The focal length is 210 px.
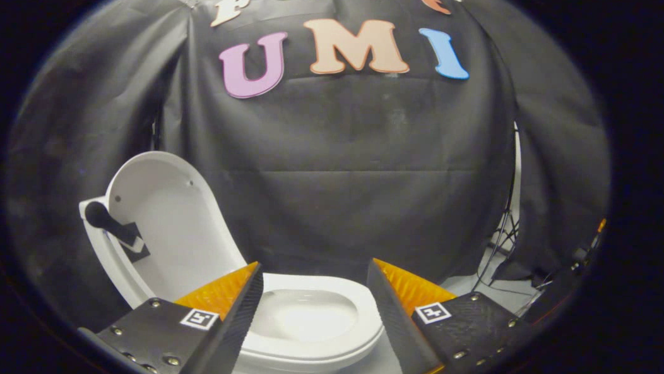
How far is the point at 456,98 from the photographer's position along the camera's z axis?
639 millimetres

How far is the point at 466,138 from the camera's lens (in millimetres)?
663

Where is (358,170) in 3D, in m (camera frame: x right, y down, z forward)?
(0.095, -0.065, 0.721)

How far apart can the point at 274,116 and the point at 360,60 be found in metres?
0.409

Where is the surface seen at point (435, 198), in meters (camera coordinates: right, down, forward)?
(0.390, 0.049, 0.713)

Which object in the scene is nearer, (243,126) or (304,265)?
(243,126)

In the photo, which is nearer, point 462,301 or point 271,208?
point 462,301

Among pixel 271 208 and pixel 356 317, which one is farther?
pixel 271 208

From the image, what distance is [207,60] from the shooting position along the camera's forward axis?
2.163ft

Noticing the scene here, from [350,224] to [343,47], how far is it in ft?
2.545

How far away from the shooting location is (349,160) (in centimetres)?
71.8

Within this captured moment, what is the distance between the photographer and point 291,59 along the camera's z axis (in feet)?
2.104

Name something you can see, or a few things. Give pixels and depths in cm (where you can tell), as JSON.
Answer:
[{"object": "seat", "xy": [315, 337]}, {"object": "light grey floor", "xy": [467, 283], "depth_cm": 86.7}]

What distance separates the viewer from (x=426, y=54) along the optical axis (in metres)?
0.608

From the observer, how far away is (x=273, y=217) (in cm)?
77.0

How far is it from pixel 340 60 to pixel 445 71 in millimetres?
431

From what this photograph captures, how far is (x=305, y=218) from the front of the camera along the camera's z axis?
2.496 feet

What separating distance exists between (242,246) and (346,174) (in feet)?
1.861
